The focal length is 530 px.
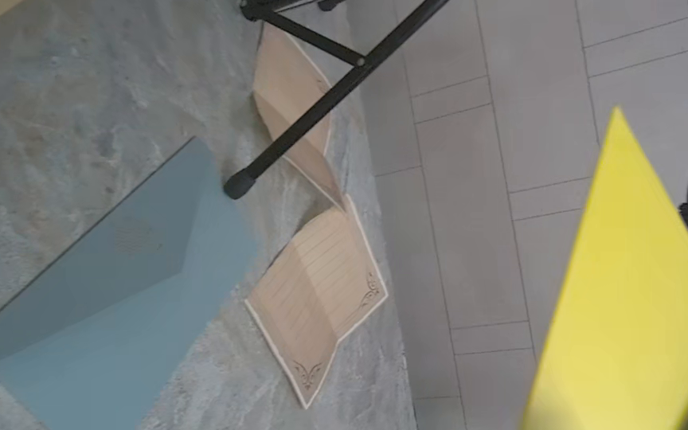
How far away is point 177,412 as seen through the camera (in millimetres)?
408

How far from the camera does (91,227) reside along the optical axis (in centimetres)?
37.7

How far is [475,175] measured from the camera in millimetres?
743

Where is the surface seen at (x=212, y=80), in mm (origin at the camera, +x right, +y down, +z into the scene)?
(-111, -110, 492)

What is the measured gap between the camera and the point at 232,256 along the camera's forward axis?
0.479m

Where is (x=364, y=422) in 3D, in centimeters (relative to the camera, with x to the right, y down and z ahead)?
(2.7, 22.5, 61.8)

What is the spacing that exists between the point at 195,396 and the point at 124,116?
0.655ft

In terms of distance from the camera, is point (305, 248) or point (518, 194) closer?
point (305, 248)

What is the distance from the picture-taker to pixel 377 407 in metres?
0.650

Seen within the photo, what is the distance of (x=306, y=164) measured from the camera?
587 mm

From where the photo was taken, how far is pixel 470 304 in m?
0.762

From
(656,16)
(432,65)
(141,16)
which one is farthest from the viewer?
(432,65)

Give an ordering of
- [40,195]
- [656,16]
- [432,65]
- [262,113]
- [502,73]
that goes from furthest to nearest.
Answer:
[432,65] → [502,73] → [656,16] → [262,113] → [40,195]

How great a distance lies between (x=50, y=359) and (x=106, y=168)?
120 mm

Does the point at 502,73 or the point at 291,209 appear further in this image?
the point at 502,73

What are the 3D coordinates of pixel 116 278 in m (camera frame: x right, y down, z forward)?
(-0.148, 0.040, 0.384)

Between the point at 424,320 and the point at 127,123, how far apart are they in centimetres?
52.0

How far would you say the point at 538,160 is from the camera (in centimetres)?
70.0

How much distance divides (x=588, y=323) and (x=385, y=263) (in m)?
0.622

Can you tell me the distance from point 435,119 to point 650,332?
66.2 centimetres

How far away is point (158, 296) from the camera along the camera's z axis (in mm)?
411

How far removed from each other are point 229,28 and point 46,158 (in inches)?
8.79

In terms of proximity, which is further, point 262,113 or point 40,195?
point 262,113
